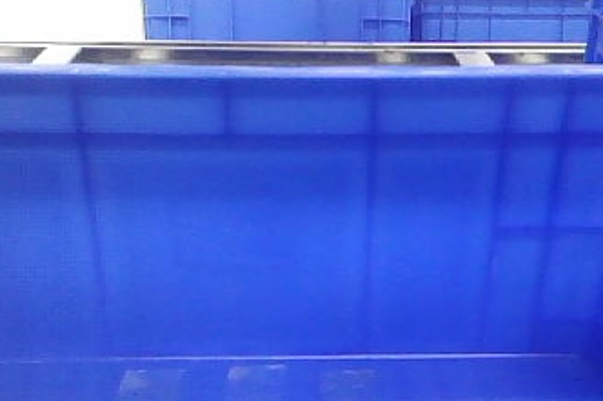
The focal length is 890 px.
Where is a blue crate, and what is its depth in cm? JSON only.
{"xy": [195, 0], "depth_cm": 108.9}
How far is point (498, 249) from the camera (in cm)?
44.1
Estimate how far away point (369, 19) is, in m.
1.094
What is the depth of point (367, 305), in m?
0.454
